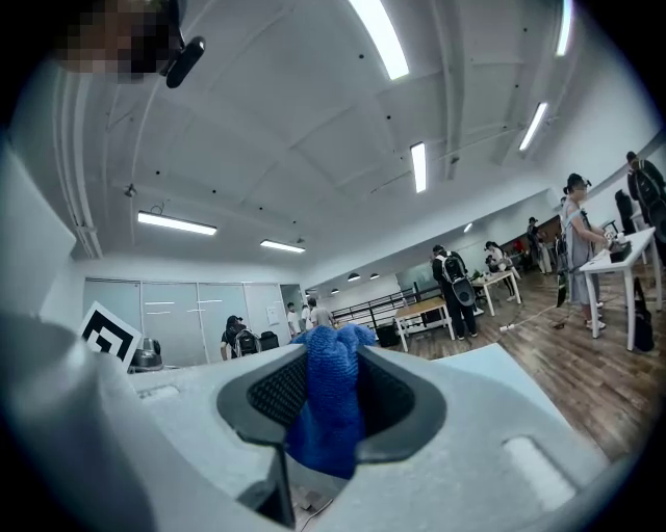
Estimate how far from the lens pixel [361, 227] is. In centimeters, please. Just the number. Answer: 451.2
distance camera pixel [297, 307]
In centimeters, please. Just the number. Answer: 499.7
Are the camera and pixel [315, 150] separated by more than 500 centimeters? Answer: No.
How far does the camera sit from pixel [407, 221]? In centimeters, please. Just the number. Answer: 391.6
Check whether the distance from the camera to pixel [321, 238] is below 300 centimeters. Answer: No.
